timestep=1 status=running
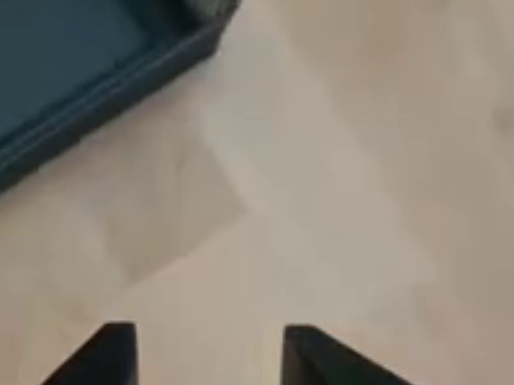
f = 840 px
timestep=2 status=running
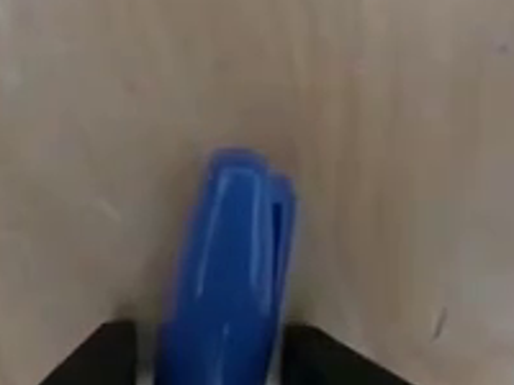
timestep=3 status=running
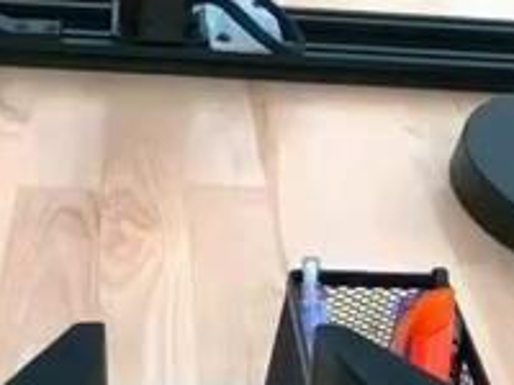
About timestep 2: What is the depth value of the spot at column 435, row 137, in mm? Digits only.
95

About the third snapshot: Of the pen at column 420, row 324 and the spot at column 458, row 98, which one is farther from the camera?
spot at column 458, row 98

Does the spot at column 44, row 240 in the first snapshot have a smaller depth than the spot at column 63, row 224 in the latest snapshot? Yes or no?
Yes

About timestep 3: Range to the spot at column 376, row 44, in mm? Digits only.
608

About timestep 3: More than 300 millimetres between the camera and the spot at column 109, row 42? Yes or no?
Yes

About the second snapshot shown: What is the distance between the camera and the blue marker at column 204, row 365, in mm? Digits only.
97

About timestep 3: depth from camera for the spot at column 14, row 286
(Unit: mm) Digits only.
385

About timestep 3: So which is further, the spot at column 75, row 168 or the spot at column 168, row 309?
spot at column 75, row 168

